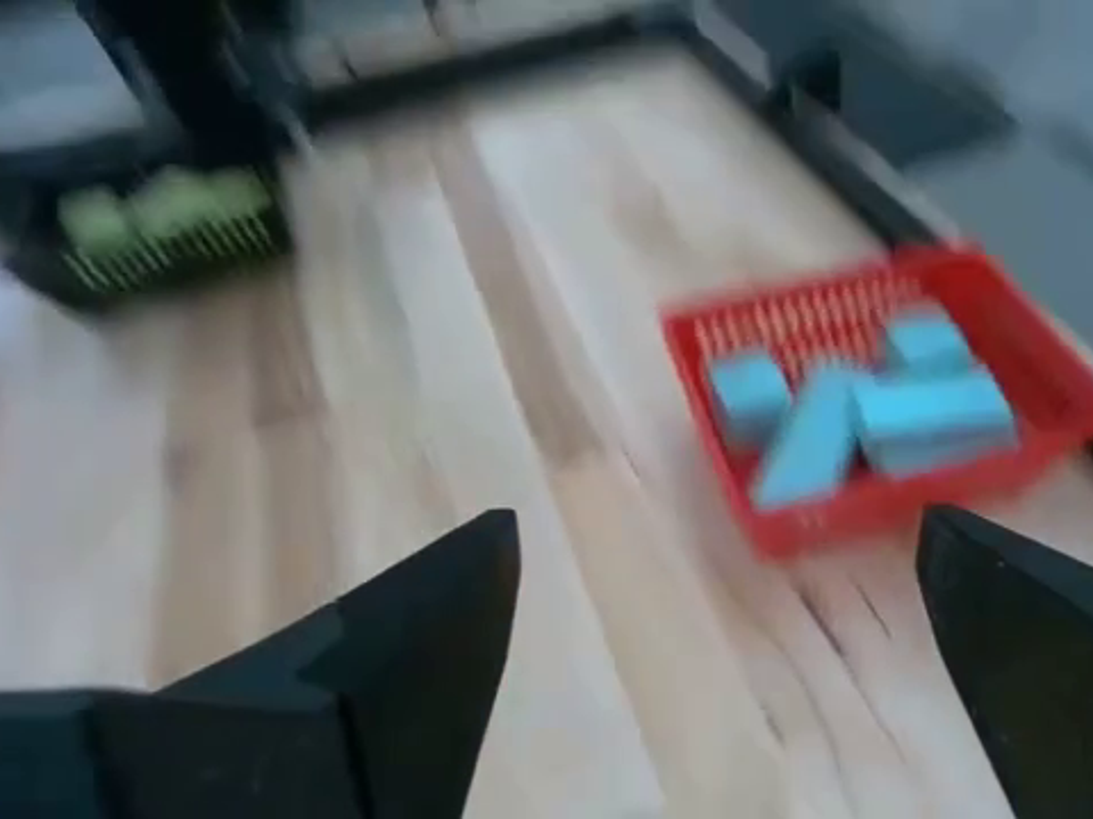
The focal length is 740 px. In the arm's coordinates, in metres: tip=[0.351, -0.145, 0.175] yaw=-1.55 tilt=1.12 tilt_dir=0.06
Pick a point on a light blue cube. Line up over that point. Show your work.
Light blue cube: pixel (748, 390)
Spot straight below the gripper: below the picture
Gap right in the picture: about 0.020 m
Gap up in the picture: about 0.161 m
Picture right, in the arm's axes = (cos(yaw), sin(yaw)) = (cos(-1.55), sin(-1.55)) = (0.021, -1.000)
Picture up, in the arm's axes = (-sin(yaw), cos(yaw)) = (1.000, 0.021)
Move = gap right * picture right + gap up * picture up = 0.020 * (0.021, -1.000) + 0.161 * (1.000, 0.021) = (0.161, -0.017) m
Goal = tip + move = (0.351, -0.145) + (0.161, -0.017) = (0.512, -0.162) m
Length of the move = sqrt(0.161^2 + (-0.017)^2) = 0.162 m
Already lined up (within 0.02 m)? 0.162 >= 0.02, so no
